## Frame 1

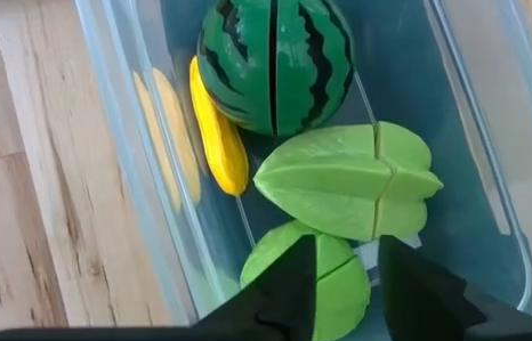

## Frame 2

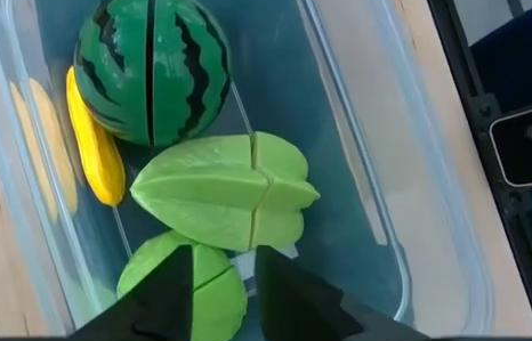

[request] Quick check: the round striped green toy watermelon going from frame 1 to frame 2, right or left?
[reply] left
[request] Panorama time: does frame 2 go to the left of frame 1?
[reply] no
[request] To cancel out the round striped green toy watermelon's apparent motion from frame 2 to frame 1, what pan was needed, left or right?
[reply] right
